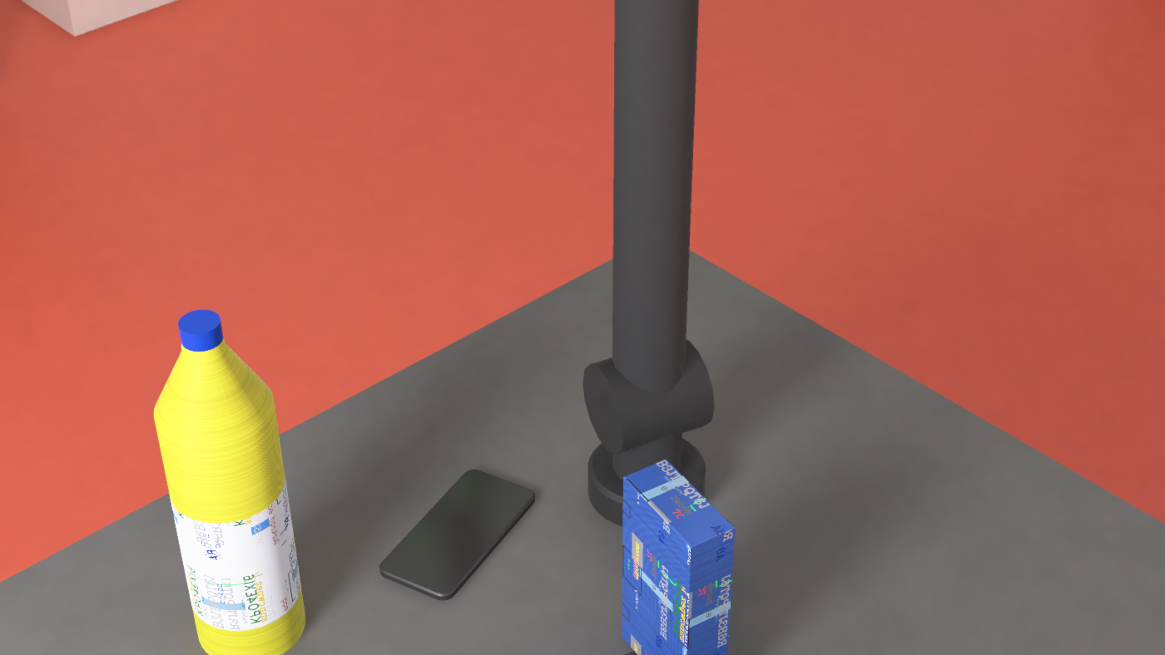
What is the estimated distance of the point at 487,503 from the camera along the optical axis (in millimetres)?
1542

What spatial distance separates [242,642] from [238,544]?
106mm

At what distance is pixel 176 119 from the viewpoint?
10.914 ft

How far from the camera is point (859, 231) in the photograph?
3.00 m

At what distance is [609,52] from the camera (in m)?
3.53

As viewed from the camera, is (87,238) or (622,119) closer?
(622,119)

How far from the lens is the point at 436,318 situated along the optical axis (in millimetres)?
2804

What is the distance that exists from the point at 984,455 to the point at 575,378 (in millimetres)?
394

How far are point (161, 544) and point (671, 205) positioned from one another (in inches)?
21.44

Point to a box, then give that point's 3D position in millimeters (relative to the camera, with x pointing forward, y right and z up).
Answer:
[674,566], at (1289, 68, -177)

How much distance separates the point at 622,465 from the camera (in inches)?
59.66

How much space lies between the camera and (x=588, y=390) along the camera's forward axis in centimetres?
150.1

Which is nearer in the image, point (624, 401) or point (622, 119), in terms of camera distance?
point (622, 119)

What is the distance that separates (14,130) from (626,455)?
216.2 cm

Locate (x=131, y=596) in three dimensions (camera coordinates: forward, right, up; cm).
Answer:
(146.5, -37.8, -22.6)

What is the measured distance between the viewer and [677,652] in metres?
1.33

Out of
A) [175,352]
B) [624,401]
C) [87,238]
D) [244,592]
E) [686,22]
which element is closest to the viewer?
[686,22]

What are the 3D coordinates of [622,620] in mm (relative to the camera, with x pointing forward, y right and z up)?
(1438, 33, -242)
